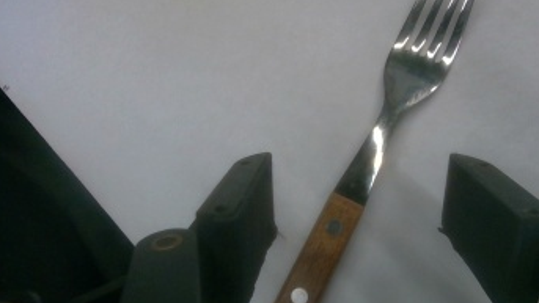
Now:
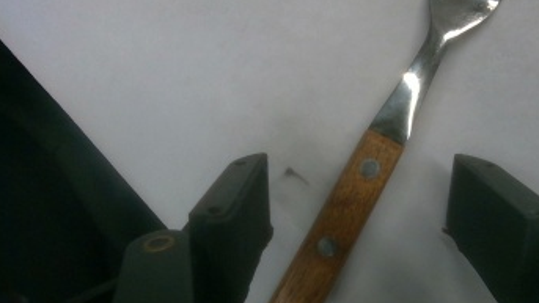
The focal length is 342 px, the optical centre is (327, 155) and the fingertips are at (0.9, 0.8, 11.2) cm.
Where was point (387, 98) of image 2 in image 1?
[349, 164]
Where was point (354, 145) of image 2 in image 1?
[322, 204]
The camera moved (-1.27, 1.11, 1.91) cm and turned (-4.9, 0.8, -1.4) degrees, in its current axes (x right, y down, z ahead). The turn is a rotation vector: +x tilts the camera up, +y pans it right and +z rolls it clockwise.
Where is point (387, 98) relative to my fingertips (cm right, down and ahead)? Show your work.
In image 1: (349, 164)
Lens distortion: small
With the camera's turn undone = (349, 164) rotated by (4.9, -0.8, 1.4) degrees = (344, 135)
Parallax in x = 344 - 387 = -43 px
Pixels from centre = 344 - 327 = 17 px
Depth = (focal length × move right - pixels from centre × move ahead) / parallax = (342 × (-1.27) - 17 × 1.91) / (-43) = (-434.34 - 32.47) / (-43) = -466.81 / (-43) = 10.9 cm
Right of the camera = (x - centre x) × depth / focal length = (387 - 327) × 10.9 / 342 = 1.9 cm
Down from the camera = (y - centre y) × depth / focal length = (98 - 155) × 10.9 / 342 = -1.8 cm
Offset = (right, down, depth) - fingertips = (1.9, -1.8, 10.9) - (0.9, 0.8, 11.2) = (1.0, -2.6, -0.3) cm
If I closed now, would that point be between the fingertips? no
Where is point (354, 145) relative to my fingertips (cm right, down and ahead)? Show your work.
In image 1: (322, 204)
Lens distortion: small
With the camera's turn undone = (322, 204) rotated by (4.9, -0.8, 1.4) degrees = (316, 174)
Parallax in x = 316 - 354 = -38 px
Pixels from centre = 316 - 327 = -11 px
Depth = (focal length × move right - pixels from centre × move ahead) / parallax = (342 × (-1.27) - (-11) × 1.91) / (-38) = (-434.34 - (-21.01)) / (-38) = -413.33 / (-38) = 10.9 cm
Right of the camera = (x - centre x) × depth / focal length = (354 - 327) × 10.9 / 342 = 0.9 cm
Down from the camera = (y - centre y) × depth / focal length = (145 - 155) × 10.9 / 342 = -0.3 cm
Offset = (right, down, depth) - fingertips = (0.9, -0.3, 10.9) - (0.9, 0.8, 11.2) = (0.0, -1.1, -0.3) cm
If I closed now, would that point be between the fingertips? maybe
